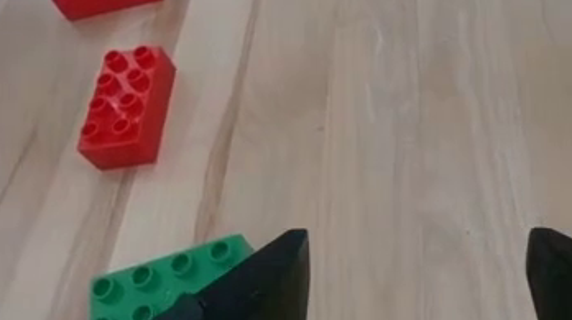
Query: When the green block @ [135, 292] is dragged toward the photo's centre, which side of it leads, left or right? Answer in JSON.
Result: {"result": "right"}
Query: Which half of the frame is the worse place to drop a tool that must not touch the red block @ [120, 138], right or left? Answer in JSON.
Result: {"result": "left"}
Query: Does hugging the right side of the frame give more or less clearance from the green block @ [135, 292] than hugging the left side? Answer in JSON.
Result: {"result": "more"}
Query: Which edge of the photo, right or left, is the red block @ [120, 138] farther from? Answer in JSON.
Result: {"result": "right"}
